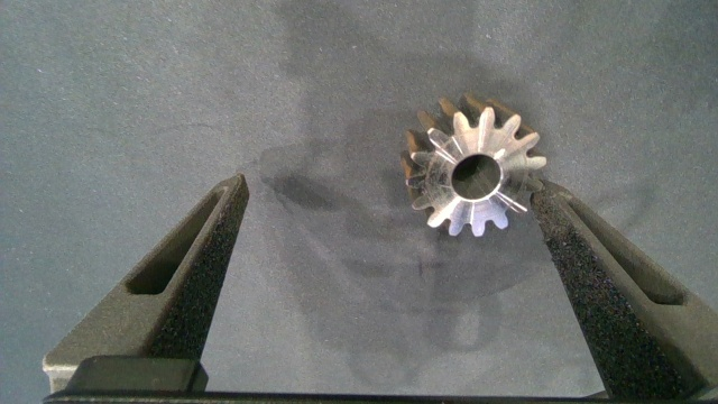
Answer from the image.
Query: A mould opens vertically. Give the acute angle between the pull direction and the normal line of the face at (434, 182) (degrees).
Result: 11
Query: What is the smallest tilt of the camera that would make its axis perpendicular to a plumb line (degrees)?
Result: 63
